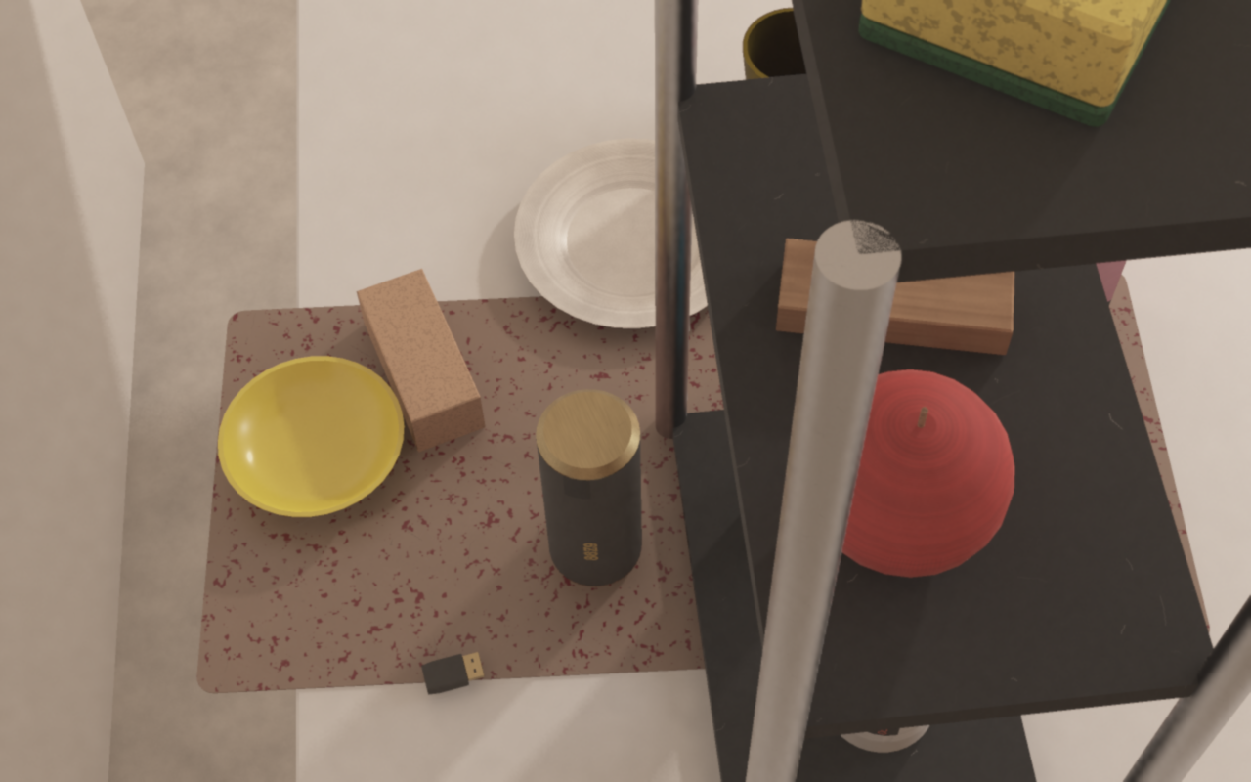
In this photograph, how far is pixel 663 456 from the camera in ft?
3.38

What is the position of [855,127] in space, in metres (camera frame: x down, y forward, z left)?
(-0.060, 0.398, -0.052)

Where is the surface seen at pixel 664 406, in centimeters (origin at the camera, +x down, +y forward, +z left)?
(0.9, 100.5, -2.2)

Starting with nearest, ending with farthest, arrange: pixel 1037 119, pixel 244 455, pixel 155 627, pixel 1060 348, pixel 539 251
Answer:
pixel 1037 119
pixel 1060 348
pixel 244 455
pixel 539 251
pixel 155 627

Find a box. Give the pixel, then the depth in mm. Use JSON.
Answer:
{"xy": [421, 360], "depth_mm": 1024}

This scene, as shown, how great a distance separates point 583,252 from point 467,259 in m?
0.07

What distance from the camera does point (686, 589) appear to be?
3.228 ft

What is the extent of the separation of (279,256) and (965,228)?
5.136ft

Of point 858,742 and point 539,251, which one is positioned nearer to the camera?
point 858,742

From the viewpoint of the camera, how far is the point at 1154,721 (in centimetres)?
94.0

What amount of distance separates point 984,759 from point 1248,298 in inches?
14.17

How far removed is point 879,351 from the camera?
1.317 feet

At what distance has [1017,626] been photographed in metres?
0.64

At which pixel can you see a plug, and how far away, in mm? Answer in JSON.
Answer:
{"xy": [452, 673], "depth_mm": 951}

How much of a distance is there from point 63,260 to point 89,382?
122 millimetres

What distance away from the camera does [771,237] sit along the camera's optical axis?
2.425ft

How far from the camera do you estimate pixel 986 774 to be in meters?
0.91

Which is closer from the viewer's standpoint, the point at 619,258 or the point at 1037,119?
the point at 1037,119

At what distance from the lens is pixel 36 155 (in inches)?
60.27
